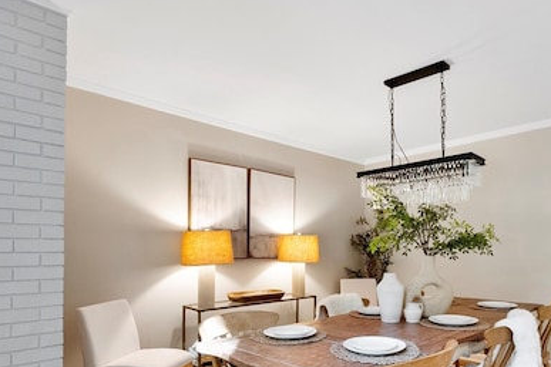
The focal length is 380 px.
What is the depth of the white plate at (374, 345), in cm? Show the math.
Endpoints: (342, 345), (406, 345)
True size ≈ 29.5 cm
Size in the image = 406 − 342 = 64 px
Distance from the camera = focal length × true size / size in the image = 380 × 29.5 / 64 = 175.2 cm
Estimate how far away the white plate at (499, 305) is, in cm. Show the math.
Endpoints: (475, 304), (518, 306)
True size ≈ 32.1 cm
Size in the image = √((518 − 475)² + (306 − 304)²) = 43 px
Distance from the camera = focal length × true size / size in the image = 380 × 32.1 / 43 = 283.7 cm
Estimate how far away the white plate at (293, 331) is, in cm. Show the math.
Endpoints: (262, 332), (317, 332)
True size ≈ 28.9 cm
Size in the image = 317 − 262 = 55 px
Distance from the camera = focal length × true size / size in the image = 380 × 28.9 / 55 = 199.7 cm
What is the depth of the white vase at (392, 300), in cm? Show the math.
Endpoints: (390, 272), (390, 323)
True size ≈ 31.8 cm
Size in the image = 323 − 272 = 51 px
Distance from the camera = focal length × true size / size in the image = 380 × 31.8 / 51 = 236.9 cm
